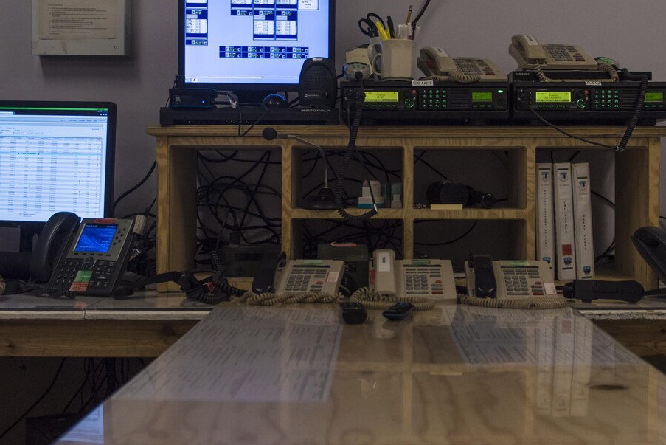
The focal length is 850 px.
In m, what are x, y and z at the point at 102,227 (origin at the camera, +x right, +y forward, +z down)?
(-0.55, 2.10, 0.01)

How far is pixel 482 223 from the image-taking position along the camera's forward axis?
246 cm

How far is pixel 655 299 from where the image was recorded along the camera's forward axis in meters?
1.89

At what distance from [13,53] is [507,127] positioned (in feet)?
4.94

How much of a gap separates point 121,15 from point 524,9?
1.18m

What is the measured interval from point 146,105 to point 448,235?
0.98m

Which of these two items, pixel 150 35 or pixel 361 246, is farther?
pixel 150 35

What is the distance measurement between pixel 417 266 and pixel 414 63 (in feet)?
2.09

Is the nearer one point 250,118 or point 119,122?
point 250,118

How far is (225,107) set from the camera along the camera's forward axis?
207 centimetres

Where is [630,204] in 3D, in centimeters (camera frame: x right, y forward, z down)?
(77, 216, -5)

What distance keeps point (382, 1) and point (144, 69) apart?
2.42 feet

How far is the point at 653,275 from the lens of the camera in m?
2.04

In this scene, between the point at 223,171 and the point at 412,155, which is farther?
the point at 223,171

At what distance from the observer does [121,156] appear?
2.59 m

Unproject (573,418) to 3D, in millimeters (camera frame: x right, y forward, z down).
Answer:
(262, 920, 211)

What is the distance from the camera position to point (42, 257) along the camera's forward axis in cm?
207

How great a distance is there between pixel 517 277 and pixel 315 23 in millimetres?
922

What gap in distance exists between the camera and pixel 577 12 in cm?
248

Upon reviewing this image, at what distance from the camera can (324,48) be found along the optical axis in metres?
2.28

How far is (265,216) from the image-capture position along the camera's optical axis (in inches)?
99.5
